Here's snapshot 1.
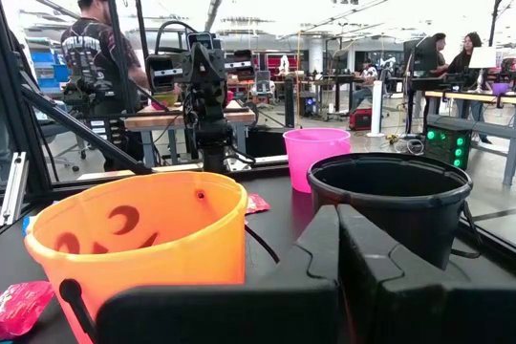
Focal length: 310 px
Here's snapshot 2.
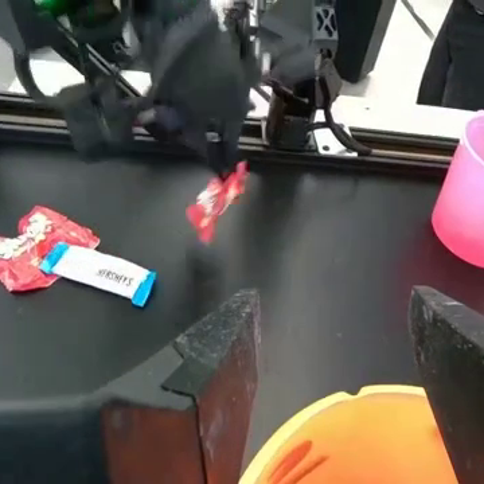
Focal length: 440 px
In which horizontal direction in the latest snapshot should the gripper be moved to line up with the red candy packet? Left.
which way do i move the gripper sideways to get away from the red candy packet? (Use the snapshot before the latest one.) Right.
